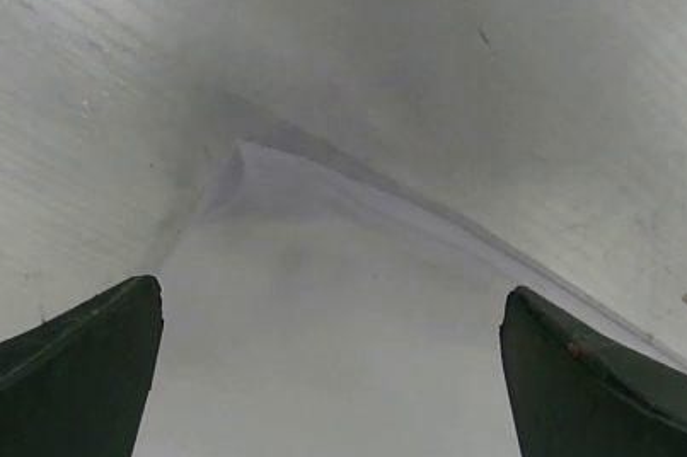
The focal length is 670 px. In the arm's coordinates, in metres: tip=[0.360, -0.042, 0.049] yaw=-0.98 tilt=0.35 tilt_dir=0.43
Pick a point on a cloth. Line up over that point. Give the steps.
Cloth: at (242, 154)
Spot straight below the gripper: (326, 214)
Gap right in the image ~ -0.021 m
Gap up in the image ~ 0.019 m
Image right, in the arm's axes = (cos(yaw), sin(yaw)) = (cos(-0.98), sin(-0.98)) = (0.557, -0.830)
Image up, in the arm's axes = (-sin(yaw), cos(yaw)) = (0.830, 0.557)
Move = gap right * image right + gap up * image up = -0.021 * (0.557, -0.830) + 0.019 * (0.830, 0.557) = (0.004, 0.028) m
Target = tip + move = (0.360, -0.042) + (0.004, 0.028) = (0.364, -0.014) m
Distance to move = sqrt(0.004**2 + 0.028**2) = 0.028 m
Lined up before the move (within 0.02 m)? 0.028 >= 0.02, so no
